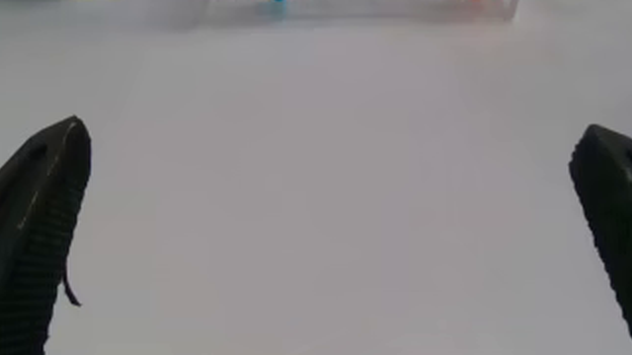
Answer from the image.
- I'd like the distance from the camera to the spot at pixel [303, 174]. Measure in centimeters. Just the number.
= 34.1
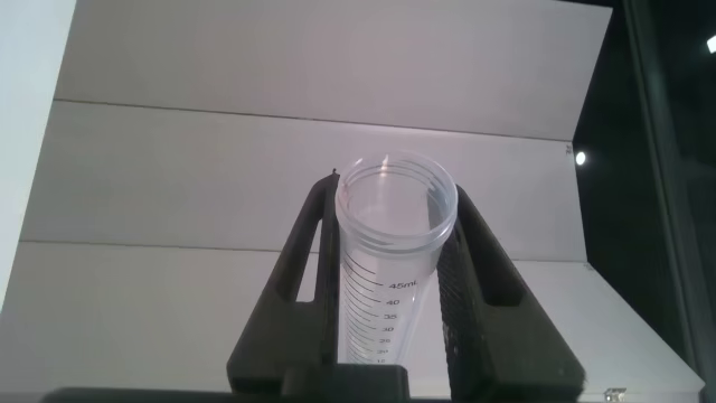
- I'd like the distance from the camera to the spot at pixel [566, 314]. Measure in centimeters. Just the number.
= 96.8
